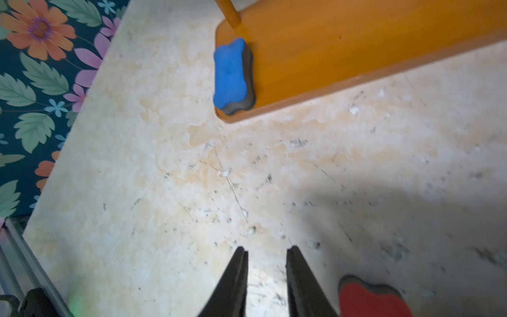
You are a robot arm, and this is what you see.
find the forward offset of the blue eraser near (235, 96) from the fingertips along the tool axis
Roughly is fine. 4 in
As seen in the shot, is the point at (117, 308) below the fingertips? yes
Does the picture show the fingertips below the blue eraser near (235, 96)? yes
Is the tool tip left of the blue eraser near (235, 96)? no
